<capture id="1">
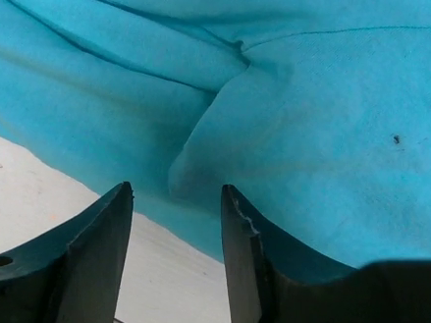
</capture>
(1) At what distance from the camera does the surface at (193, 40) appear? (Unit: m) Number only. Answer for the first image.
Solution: 0.141
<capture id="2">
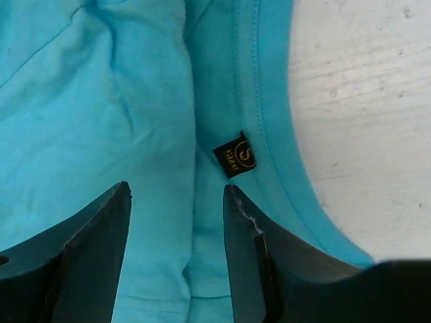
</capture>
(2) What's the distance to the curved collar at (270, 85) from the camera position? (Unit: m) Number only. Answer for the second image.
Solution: 0.169
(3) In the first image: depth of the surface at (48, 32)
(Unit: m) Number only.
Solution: 0.150
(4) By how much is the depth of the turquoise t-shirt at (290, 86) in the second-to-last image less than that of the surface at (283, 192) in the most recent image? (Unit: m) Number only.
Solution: 0.055
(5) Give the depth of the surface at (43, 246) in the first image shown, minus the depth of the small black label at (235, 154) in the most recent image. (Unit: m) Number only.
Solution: -0.095
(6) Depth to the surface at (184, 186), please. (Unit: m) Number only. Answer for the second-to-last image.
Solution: 0.163
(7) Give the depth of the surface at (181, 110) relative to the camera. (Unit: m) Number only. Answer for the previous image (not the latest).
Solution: 0.148
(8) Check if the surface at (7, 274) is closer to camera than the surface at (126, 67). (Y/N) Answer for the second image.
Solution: Y
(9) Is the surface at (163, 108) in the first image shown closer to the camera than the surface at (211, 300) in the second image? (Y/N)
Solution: Y
